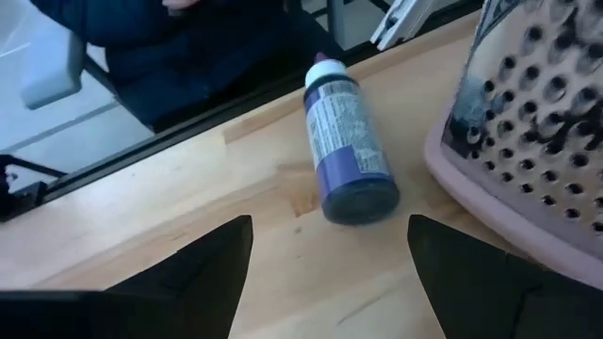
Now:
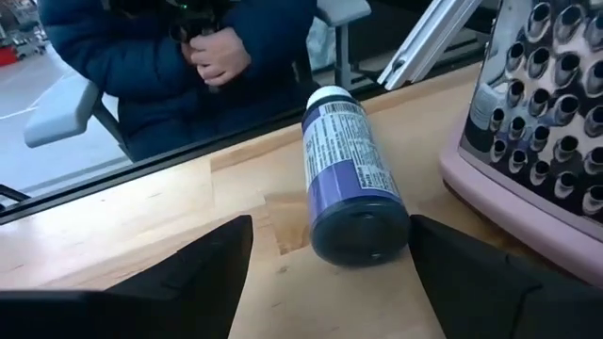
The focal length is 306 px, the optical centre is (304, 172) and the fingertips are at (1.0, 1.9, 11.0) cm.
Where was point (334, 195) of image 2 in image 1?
[339, 178]
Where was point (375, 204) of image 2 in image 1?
[372, 185]
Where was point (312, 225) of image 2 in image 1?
[322, 200]
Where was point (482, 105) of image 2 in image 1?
[469, 102]
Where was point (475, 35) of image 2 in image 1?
out of view
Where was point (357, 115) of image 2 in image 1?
[353, 95]
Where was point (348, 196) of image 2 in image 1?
[350, 179]
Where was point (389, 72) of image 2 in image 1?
[382, 30]
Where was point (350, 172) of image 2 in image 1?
[350, 158]
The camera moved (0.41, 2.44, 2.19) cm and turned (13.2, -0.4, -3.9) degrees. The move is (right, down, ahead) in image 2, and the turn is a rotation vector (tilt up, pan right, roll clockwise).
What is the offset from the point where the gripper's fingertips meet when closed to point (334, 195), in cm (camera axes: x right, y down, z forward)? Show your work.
In image 1: (339, 178)
Lens distortion: small
With the camera's turn undone = (339, 178) rotated by (-13.2, 0.4, 3.9) degrees = (339, 253)
Shift in y = 253 - 195 = 58 px
Pixels from centre = 253 - 172 = 81 px
Depth = (focal length * move down - pixels from centre * move ahead) / shift = (306 * 2.44 - 81 * 2.19) / 58 = (746.64 - 177.39) / 58 = 569.25 / 58 = 9.8 cm
Right of the camera = (x - centre x) * depth / focal length = (334 - 304) * 9.8 / 306 = 1.0 cm
Down from the camera = (y - centre y) * depth / focal length = (195 - 172) * 9.8 / 306 = 0.7 cm
From the fingertips = (right, down, depth) - fingertips = (1.0, 0.7, 9.8) - (1.0, 1.9, 11.0) = (0.0, -1.2, -1.2) cm
If I closed now, would that point be between the fingertips? maybe
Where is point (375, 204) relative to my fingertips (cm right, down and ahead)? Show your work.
In image 1: (372, 185)
Lens distortion: small
With the camera's turn undone = (372, 185) rotated by (-13.2, 0.4, 3.9) degrees = (373, 263)
Shift in y = 263 - 204 = 59 px
Pixels from centre = 263 - 172 = 91 px
Depth = (focal length * move down - pixels from centre * move ahead) / shift = (306 * 2.44 - 91 * 2.19) / 59 = (746.64 - 199.29) / 59 = 547.35 / 59 = 9.3 cm
Right of the camera = (x - centre x) * depth / focal length = (375 - 304) * 9.3 / 306 = 2.2 cm
Down from the camera = (y - centre y) * depth / focal length = (204 - 172) * 9.3 / 306 = 1.0 cm
From the fingertips = (right, down, depth) - fingertips = (2.2, 1.0, 9.3) - (1.0, 1.9, 11.0) = (1.2, -0.9, -1.7) cm
If I closed now, would that point be between the fingertips? maybe
